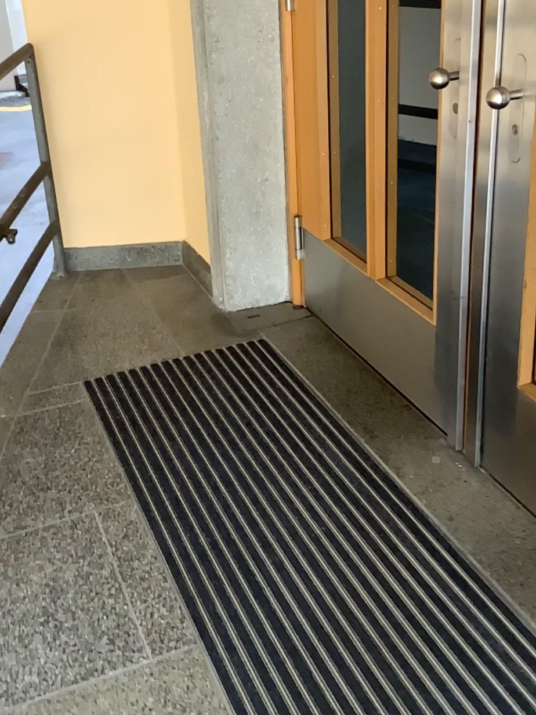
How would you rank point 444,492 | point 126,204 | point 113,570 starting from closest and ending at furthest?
1. point 113,570
2. point 444,492
3. point 126,204

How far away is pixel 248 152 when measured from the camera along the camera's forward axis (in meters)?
3.10

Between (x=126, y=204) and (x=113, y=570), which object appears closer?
(x=113, y=570)

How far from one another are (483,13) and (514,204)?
1.39 ft

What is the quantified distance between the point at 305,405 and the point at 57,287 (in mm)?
1334

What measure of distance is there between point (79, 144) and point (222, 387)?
131 cm

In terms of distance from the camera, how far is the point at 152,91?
3.50m

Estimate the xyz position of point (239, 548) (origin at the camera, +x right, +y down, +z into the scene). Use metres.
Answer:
(-0.07, 0.45, 2.27)

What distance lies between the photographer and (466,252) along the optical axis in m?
2.27

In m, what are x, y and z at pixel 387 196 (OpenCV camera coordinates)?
(0.34, -0.46, 2.65)

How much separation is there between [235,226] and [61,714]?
181 centimetres

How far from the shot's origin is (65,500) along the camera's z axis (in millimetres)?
2462

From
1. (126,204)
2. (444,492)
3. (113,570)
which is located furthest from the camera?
(126,204)

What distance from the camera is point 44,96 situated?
3.48 m

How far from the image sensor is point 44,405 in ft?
9.56

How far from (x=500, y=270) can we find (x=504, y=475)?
536mm

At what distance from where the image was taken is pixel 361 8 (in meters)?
2.49

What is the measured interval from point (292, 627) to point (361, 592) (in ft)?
0.60

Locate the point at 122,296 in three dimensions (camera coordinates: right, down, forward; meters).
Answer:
(-0.57, -0.24, 3.59)

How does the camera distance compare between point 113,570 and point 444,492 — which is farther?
point 444,492

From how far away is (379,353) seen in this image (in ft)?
9.53

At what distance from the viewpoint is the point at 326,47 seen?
2.80m
